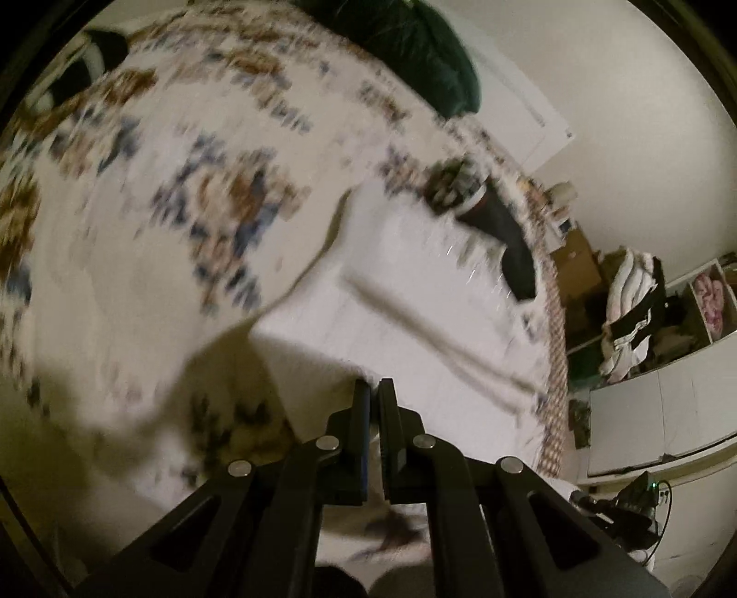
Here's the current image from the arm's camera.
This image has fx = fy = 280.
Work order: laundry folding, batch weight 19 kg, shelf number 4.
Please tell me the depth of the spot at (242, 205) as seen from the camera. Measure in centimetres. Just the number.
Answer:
29.5
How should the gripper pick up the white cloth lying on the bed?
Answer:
Pinch a folded edge gently and lift slowly so the fabric doesn't snag or drag the bedding.
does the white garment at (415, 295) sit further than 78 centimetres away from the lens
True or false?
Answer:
false
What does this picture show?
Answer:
A black two-fingered gripper is over a white cloth on a bed with a floral cover, with a pale wall and some cluttered storage on the right.
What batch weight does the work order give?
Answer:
The work order gives a batch weight of 19 kg.
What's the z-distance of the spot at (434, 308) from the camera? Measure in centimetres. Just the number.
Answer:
40.5
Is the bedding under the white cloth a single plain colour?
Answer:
No, it has a floral pattern in blue and brown on a pale background.
